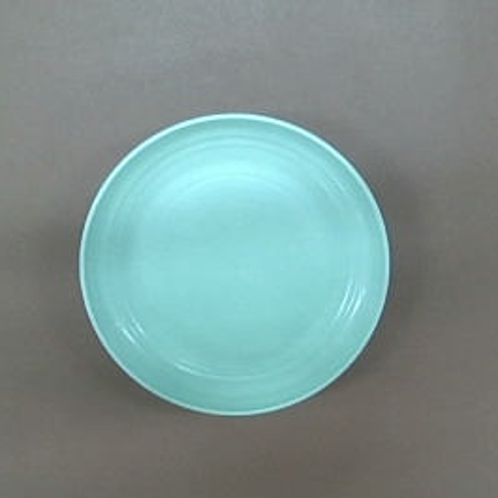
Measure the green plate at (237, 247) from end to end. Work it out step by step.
Physical span ≈ 19.8 cm
Edge pixels: (81, 264), (388, 264)
Span in pixels = 388 - 81 = 307 px
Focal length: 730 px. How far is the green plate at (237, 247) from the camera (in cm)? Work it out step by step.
Distance from the camera = focal length × physical span / span in pixels = 730 × 19.8 / 307 = 47.1 cm
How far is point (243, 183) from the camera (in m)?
0.472
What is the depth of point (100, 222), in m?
0.462
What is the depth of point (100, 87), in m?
0.456
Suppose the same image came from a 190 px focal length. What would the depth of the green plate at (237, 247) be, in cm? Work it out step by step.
Distance from the camera = focal length × physical span / span in pixels = 190 × 19.8 / 307 = 12.3 cm
